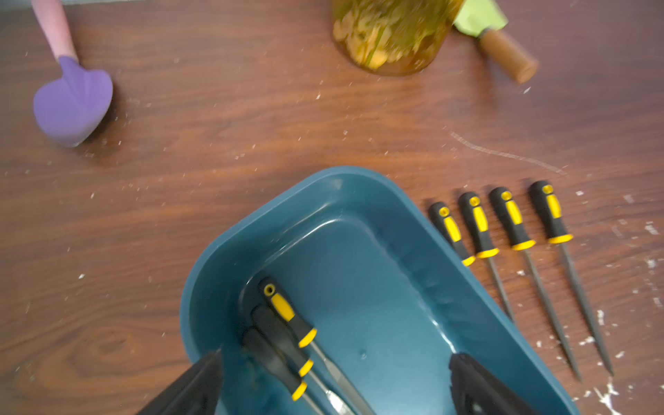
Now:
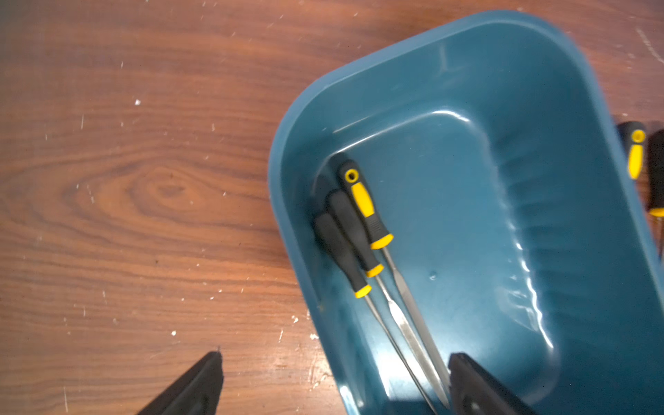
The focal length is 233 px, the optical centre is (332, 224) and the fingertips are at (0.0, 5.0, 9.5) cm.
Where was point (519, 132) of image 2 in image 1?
[386, 223]
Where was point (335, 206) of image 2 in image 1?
[258, 321]
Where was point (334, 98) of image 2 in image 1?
[237, 242]
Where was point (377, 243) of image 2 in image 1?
[303, 340]
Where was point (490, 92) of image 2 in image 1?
[356, 203]
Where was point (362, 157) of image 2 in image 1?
[279, 269]
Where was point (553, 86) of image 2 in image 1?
[388, 200]
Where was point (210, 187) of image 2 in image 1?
[149, 332]
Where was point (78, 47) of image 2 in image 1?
[29, 245]
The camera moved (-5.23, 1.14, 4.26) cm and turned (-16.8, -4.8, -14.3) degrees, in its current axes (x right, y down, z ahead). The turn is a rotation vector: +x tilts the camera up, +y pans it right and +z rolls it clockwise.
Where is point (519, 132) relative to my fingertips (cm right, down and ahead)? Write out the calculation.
In image 1: (386, 223)
Lens distortion: small
Without the rotation = (386, 223) rotated by (16.8, 4.8, 14.3) degrees = (417, 170)
Disparity in x = 417 − 519 = -102 px
Pixels from centre = 417 − 332 = 85 px
Depth = (focal length × move right − pixels from centre × move ahead) ÷ disparity = (233 × (-5.23) − 85 × 4.26) ÷ (-102) = (-1218.59 − 362.1) ÷ (-102) = -1580.69 ÷ (-102) = 15.5 cm
Right of the camera ≈ 12.5 cm
Down from the camera ≈ -5.8 cm
From the fingertips = (right, down, depth) − fingertips = (12.5, -5.8, 15.5) − (0.0, 5.0, 9.5) = (12.5, -10.8, 6.0) cm
Between the fingers? no
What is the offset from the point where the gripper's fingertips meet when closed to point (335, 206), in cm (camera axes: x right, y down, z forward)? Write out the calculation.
In image 1: (258, 321)
Lens distortion: small
Without the rotation = (258, 321) rotated by (16.8, 4.8, 14.3) degrees = (271, 230)
Disparity in x = 271 − 335 = -64 px
Pixels from centre = 271 − 332 = -61 px
Depth = (focal length × move right − pixels from centre × move ahead) ÷ disparity = (233 × (-5.23) − (-61) × 4.26) ÷ (-64) = (-1218.59 − (-259.86)) ÷ (-64) = -958.73 ÷ (-64) = 15.0 cm
Right of the camera ≈ 0.2 cm
Down from the camera ≈ -1.0 cm
From the fingertips = (right, down, depth) − fingertips = (0.2, -1.0, 15.0) − (0.0, 5.0, 9.5) = (0.2, -6.0, 5.5) cm
Between the fingers? no
